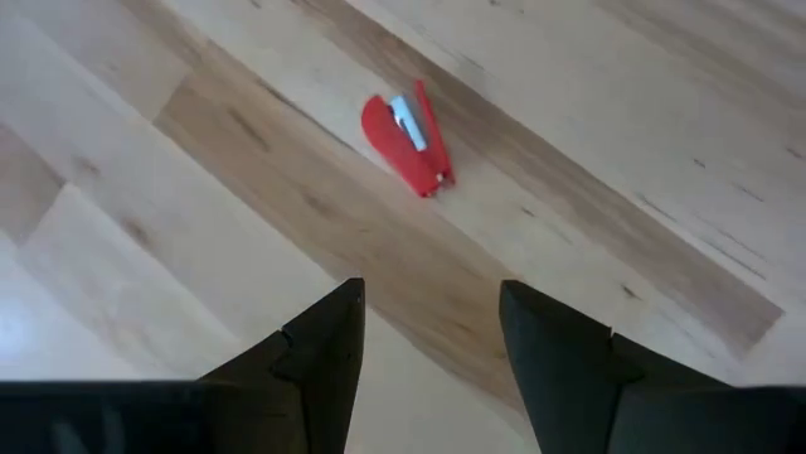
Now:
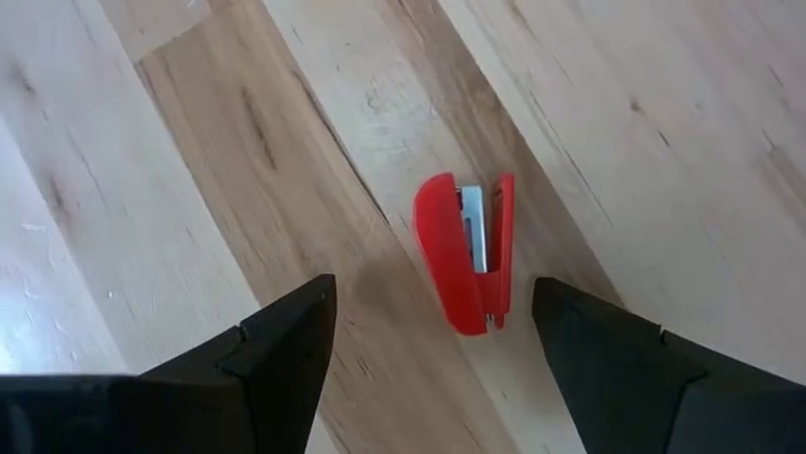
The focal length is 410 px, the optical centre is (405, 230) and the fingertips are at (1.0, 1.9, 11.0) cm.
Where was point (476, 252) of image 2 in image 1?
[414, 138]
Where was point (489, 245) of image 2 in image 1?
[421, 129]
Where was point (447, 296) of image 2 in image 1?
[407, 175]
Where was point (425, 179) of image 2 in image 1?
[363, 106]
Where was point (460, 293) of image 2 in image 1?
[414, 168]
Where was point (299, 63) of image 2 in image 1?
[258, 74]
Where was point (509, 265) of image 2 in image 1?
[439, 136]
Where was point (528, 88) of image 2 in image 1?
[417, 23]
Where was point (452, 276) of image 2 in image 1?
[405, 161]
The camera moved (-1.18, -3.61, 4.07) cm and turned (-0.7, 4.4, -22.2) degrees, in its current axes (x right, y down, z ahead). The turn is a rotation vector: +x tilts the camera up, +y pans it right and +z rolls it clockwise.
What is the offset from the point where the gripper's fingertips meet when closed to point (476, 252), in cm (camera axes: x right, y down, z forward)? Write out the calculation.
In image 1: (414, 138)
Lens distortion: small
Corrected for the turn = (414, 138) rotated by (0.7, -4.4, 22.2) degrees = (418, 137)
Shift in y = 137 - 252 = -115 px
Pixels from centre = 137 - 230 = -93 px
Depth = (focal length * move down - pixels from centre * move ahead) / shift = (410 * (-3.61) - (-93) * 4.07) / (-115) = (-1480.1 - (-378.51)) / (-115) = -1101.59 / (-115) = 9.6 cm
Right of the camera = (x - centre x) * depth / focal length = (476 - 405) * 9.6 / 410 = 1.7 cm
Down from the camera = (y - centre y) * depth / focal length = (252 - 230) * 9.6 / 410 = 0.5 cm
Offset = (right, down, depth) - fingertips = (1.7, 0.5, 9.6) - (1.0, 1.9, 11.0) = (0.7, -1.4, -1.4) cm
Between the fingers? maybe
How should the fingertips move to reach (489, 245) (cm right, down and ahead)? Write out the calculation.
In image 1: (421, 129)
Lens distortion: small
Corrected for the turn = (421, 129) rotated by (0.7, -4.4, 22.2) degrees = (428, 132)
Shift in y = 132 - 245 = -113 px
Pixels from centre = 132 - 230 = -98 px
Depth = (focal length * move down - pixels from centre * move ahead) / shift = (410 * (-3.61) - (-98) * 4.07) / (-113) = (-1480.1 - (-398.86)) / (-113) = -1081.24 / (-113) = 9.6 cm
Right of the camera = (x - centre x) * depth / focal length = (489 - 405) * 9.6 / 410 = 2.0 cm
Down from the camera = (y - centre y) * depth / focal length = (245 - 230) * 9.6 / 410 = 0.4 cm
Offset = (right, down, depth) - fingertips = (2.0, 0.4, 9.6) - (1.0, 1.9, 11.0) = (1.0, -1.5, -1.4) cm
Between the fingers? no
